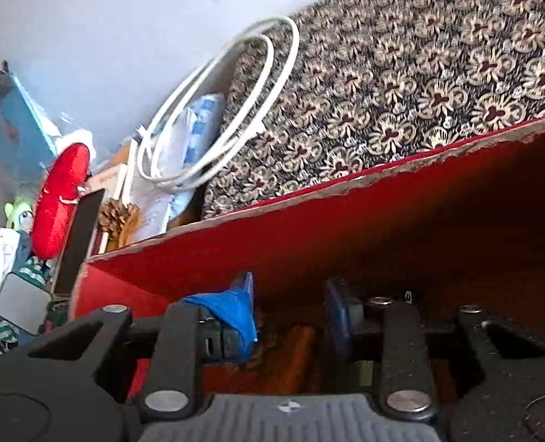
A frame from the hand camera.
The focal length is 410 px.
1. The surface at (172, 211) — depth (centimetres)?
Looks like 48.2 centimetres.
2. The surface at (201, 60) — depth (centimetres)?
Looks like 59.6 centimetres.
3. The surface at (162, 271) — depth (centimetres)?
Looks like 25.1 centimetres.
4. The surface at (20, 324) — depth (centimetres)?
Looks like 48.1 centimetres.
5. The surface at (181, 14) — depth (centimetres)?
Looks like 52.5 centimetres.
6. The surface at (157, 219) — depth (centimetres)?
Looks like 48.5 centimetres.
